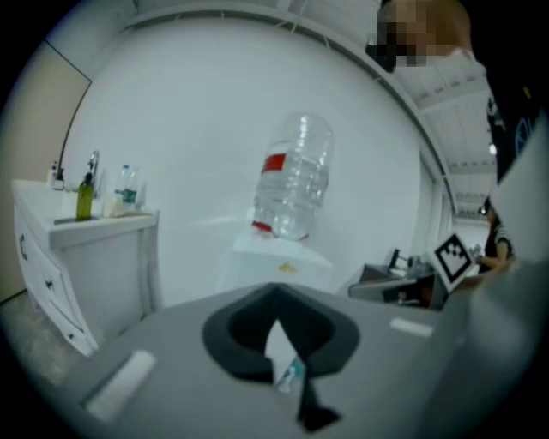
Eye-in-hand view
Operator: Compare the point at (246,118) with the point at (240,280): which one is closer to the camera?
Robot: point at (240,280)
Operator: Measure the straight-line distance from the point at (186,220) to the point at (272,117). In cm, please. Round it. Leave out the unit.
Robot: 73
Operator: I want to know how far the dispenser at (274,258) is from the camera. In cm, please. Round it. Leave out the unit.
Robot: 33
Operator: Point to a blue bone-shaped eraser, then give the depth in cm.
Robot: not visible
